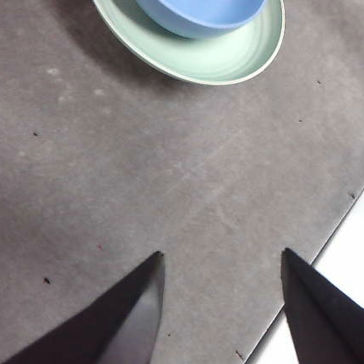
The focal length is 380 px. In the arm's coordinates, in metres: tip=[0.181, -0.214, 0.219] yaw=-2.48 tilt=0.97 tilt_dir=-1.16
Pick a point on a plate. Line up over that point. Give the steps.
Plate: pixel (225, 50)
Where the gripper would land: (132, 348)
Offset right in the image ~ 0.058 m
Offset up in the image ~ 0.297 m
Image right, in the arm's axes = (cos(yaw), sin(yaw)) = (cos(-2.48), sin(-2.48)) = (-0.789, -0.614)
Image up, in the arm's axes = (-sin(yaw), cos(yaw)) = (0.614, -0.789)
Move = offset right * image right + offset up * image up = 0.058 * (-0.789, -0.614) + 0.297 * (0.614, -0.789) = (0.137, -0.270) m
New position = tip + move = (0.181, -0.214) + (0.137, -0.270) = (0.318, -0.484) m
Length of the move = sqrt(0.137**2 + (-0.270)**2) = 0.303 m
Lined up to begin with (within 0.02 m)? 0.303 >= 0.02, so no
